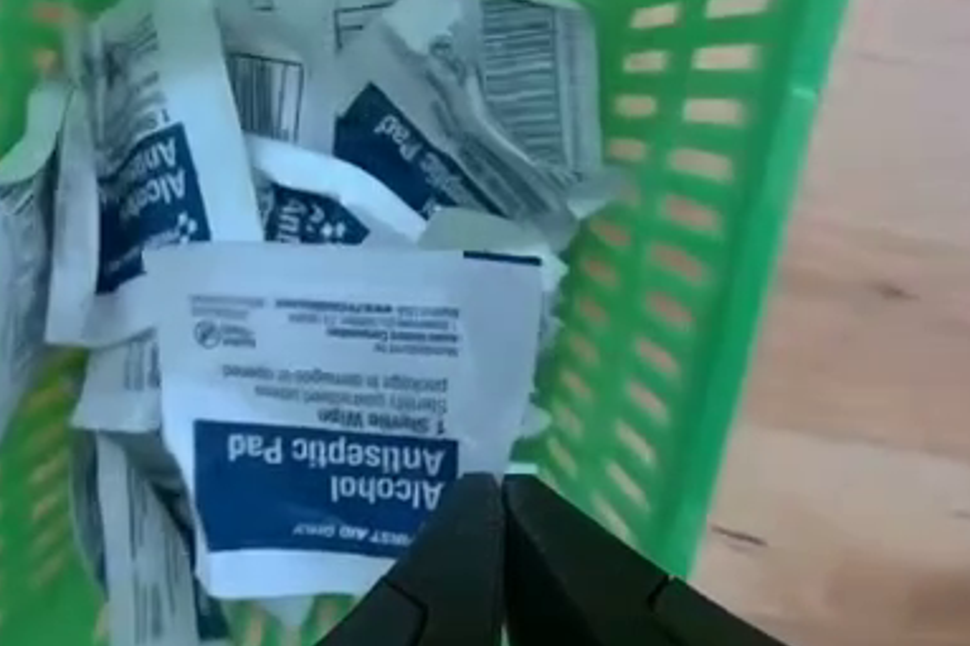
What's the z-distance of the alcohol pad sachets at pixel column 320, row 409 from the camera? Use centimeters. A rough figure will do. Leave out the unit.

11

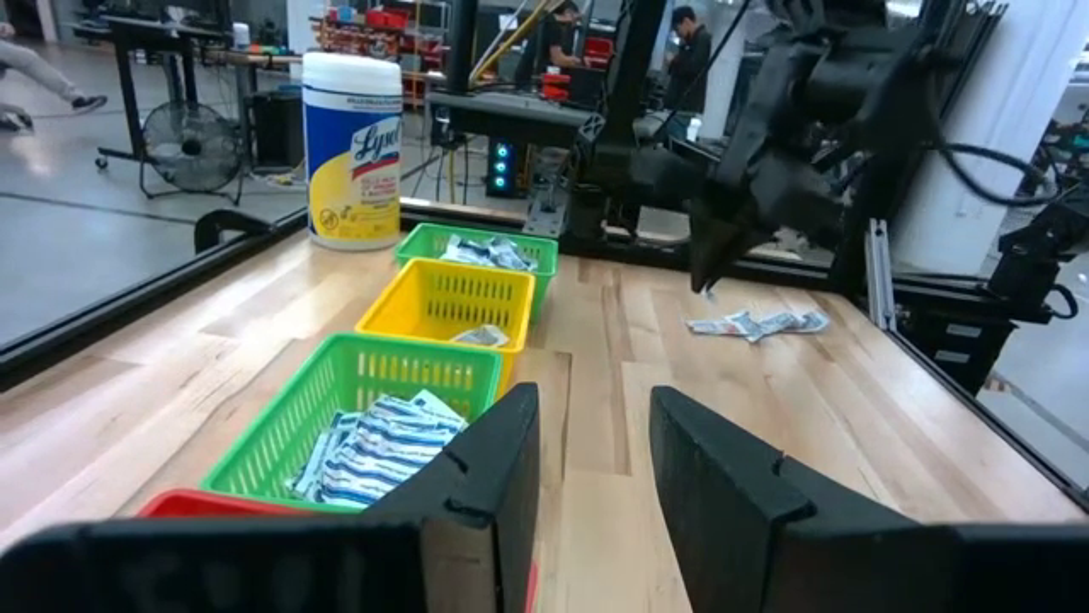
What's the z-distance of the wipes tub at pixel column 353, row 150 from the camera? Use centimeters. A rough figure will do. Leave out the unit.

62

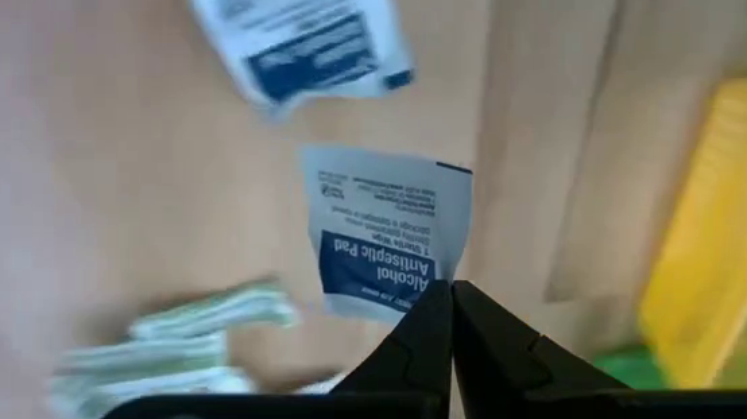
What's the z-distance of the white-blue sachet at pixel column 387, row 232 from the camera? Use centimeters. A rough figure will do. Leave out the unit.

10

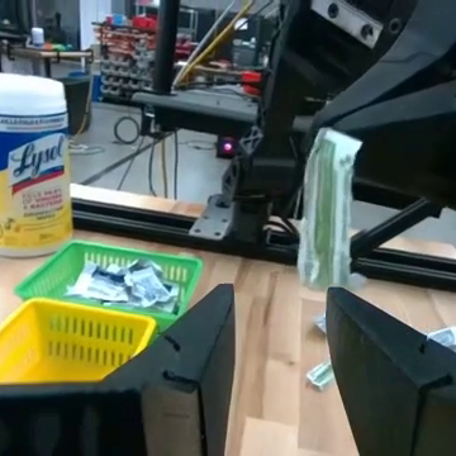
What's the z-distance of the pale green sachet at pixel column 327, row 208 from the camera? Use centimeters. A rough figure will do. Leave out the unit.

10

